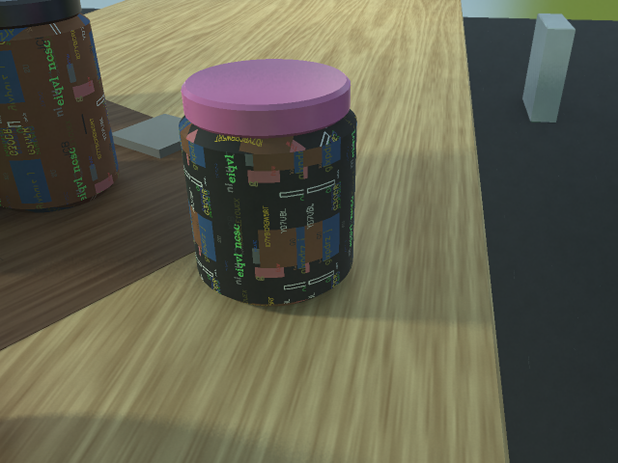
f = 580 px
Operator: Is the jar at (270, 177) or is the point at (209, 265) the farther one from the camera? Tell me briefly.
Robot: I'd go with the point at (209, 265).
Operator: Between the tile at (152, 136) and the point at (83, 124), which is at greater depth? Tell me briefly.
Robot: The tile at (152, 136) is more distant.
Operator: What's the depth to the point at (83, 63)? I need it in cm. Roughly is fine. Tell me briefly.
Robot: About 36 cm.
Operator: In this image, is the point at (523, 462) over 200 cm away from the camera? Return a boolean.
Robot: False
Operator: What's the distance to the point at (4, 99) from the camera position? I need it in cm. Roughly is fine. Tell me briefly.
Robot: The camera is 34 cm from the point at (4, 99).
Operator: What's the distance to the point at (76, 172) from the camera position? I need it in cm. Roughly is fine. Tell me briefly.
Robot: The camera is 38 cm from the point at (76, 172).
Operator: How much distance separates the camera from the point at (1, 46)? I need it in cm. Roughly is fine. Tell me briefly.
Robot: About 33 cm.
